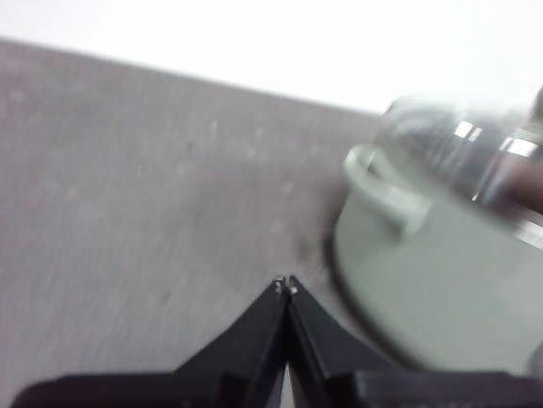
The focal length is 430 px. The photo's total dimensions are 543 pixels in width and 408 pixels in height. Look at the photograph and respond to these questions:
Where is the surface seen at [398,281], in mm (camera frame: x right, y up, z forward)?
(86, -53, 291)

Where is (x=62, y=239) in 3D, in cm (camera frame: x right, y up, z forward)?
(-16.2, -2.8, 34.0)

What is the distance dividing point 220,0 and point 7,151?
43.1 centimetres

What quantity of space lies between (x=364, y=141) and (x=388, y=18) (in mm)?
237

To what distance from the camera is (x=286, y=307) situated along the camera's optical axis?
111 mm

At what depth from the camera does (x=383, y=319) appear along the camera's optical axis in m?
0.31

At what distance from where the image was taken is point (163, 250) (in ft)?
1.17

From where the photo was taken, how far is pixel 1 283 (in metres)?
0.29

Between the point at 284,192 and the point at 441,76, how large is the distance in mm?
507

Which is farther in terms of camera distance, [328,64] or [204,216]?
[328,64]

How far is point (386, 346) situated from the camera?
322 mm

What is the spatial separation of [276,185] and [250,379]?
0.42 metres

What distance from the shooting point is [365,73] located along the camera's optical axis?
798 millimetres

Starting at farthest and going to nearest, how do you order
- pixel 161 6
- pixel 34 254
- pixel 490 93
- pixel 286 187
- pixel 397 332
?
pixel 490 93
pixel 161 6
pixel 286 187
pixel 34 254
pixel 397 332

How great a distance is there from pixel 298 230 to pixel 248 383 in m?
0.35

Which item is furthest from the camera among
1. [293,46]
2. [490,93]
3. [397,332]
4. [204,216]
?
[490,93]

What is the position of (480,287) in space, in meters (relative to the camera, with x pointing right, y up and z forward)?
(0.122, -0.049, 0.248)

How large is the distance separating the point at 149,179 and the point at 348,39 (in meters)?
0.49

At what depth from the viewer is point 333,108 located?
0.80m

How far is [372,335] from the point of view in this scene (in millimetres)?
329

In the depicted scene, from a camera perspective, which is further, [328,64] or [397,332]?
[328,64]

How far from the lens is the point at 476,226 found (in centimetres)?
24.2

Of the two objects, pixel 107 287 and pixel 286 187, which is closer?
pixel 107 287
